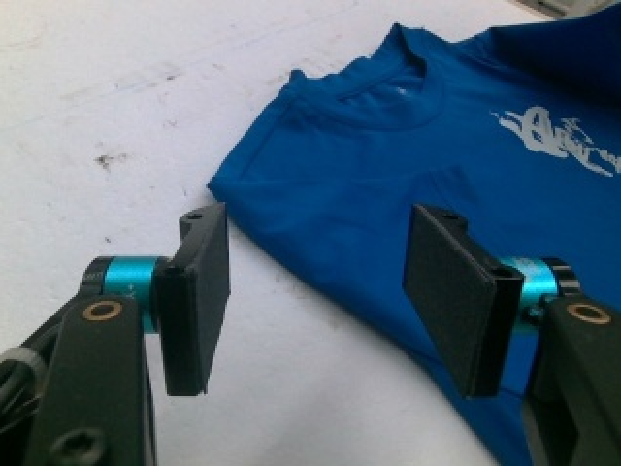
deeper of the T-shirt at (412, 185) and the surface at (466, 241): The T-shirt at (412, 185).
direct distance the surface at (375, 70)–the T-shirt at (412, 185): 10.7 cm.
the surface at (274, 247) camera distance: 16.6 cm.
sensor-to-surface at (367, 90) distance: 26.9 cm.
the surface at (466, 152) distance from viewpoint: 25.2 cm.
